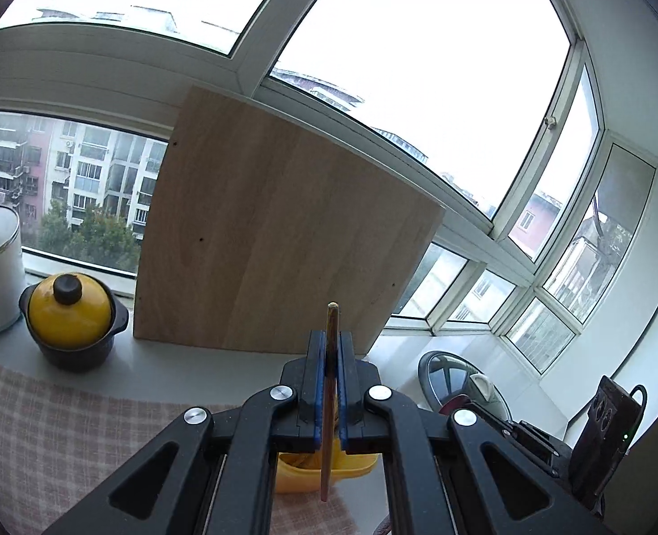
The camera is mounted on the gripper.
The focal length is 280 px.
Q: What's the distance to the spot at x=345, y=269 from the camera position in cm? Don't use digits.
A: Fifty-three centimetres
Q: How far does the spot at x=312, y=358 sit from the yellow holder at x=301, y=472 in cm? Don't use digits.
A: Twenty-one centimetres
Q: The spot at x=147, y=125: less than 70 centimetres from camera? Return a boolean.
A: True
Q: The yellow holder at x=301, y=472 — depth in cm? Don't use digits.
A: Twenty-two centimetres
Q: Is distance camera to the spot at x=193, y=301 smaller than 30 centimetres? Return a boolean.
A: False
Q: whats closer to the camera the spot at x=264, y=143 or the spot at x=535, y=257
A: The spot at x=264, y=143
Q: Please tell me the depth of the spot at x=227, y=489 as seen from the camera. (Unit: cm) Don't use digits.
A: Four centimetres
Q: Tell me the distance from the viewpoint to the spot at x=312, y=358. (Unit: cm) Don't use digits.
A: Ten centimetres
